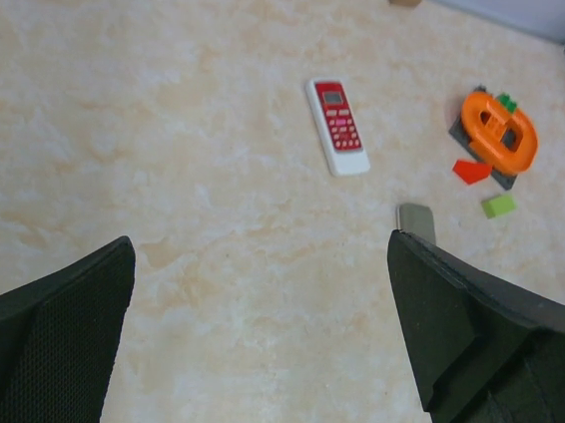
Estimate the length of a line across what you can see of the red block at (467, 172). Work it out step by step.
Physical size ~ 4.7 cm
Endpoints: (453, 170), (488, 175)
Apparent size = sqrt((488 - 453)**2 + (175 - 170)**2) = 35 px
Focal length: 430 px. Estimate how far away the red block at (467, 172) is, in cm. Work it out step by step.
Distance = focal length * physical size / apparent size = 430 * 4.7 / 35 = 57.7 cm
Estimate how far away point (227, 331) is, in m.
0.422
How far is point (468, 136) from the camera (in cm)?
63.9
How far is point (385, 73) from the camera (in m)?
0.633
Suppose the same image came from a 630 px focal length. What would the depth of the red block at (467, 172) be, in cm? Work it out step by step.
Distance = focal length * physical size / apparent size = 630 * 4.7 / 35 = 84.6 cm
